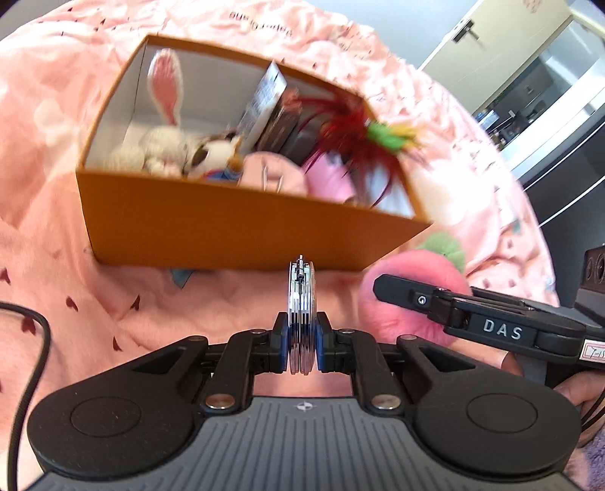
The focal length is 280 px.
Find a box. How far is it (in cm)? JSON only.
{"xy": [141, 219], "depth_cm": 16.0}
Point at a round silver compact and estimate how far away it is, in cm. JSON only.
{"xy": [301, 285], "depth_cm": 13.5}
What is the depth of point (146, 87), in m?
0.255
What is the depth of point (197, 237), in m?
0.194
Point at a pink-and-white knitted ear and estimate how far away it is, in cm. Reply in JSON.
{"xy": [165, 75], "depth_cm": 18.0}
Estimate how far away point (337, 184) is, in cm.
27.4
